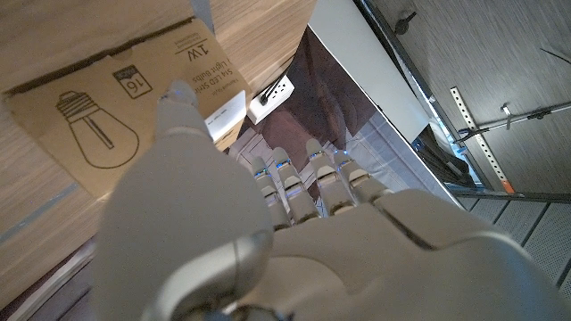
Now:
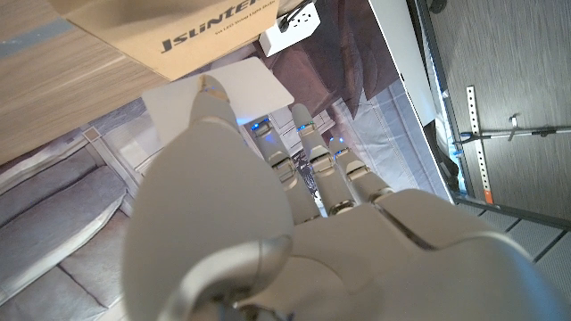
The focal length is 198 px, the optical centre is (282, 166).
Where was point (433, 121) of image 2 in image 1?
[428, 126]
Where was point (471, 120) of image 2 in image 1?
[464, 117]
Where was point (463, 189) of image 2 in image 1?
[479, 184]
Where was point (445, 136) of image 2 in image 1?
[445, 137]
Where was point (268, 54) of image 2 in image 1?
[255, 123]
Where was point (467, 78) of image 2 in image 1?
[448, 81]
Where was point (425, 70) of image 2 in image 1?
[406, 82]
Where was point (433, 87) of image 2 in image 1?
[418, 95]
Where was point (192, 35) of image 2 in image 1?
hidden
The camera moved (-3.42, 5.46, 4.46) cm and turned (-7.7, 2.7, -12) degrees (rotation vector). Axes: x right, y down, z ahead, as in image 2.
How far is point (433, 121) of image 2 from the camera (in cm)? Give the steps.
Match in image 1: (428, 126)
Lens distortion: small
Corrected for the turn = (428, 126) rotated by (7.7, -2.7, 12) degrees = (425, 130)
Disparity in y = 130 - 121 = 9 px, too small to triangulate
Depth ≈ 161.7 cm
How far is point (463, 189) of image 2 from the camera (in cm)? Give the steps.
Match in image 1: (479, 184)
Lens distortion: small
Corrected for the turn = (479, 184) rotated by (7.7, -2.7, 12) degrees = (454, 195)
Disparity in x = 454 - 463 = -9 px, too small to triangulate
Depth ≈ 167.8 cm
